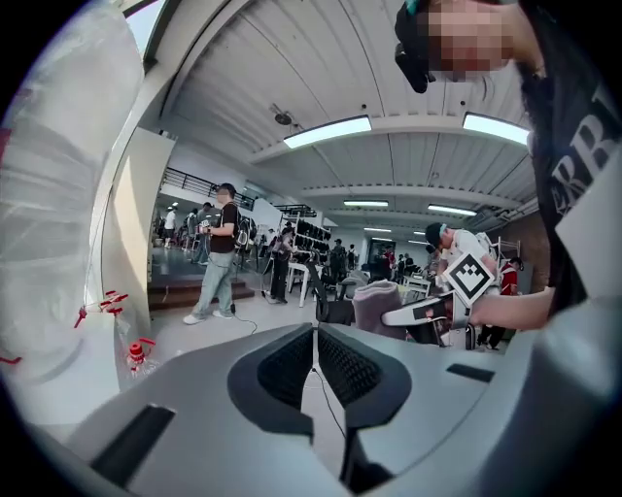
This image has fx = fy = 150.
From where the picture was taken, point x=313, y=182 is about 147.2 inches away.
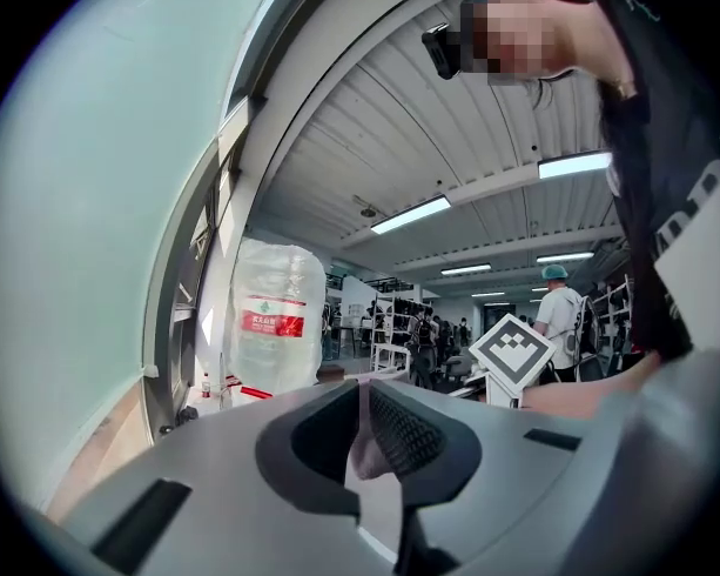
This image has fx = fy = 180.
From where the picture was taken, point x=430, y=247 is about 147.3 inches away.
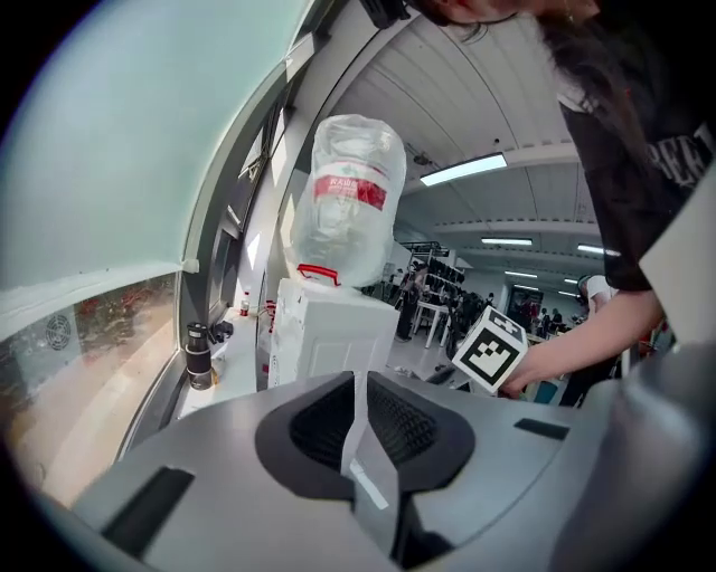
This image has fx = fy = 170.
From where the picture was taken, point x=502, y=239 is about 119.2 inches away.
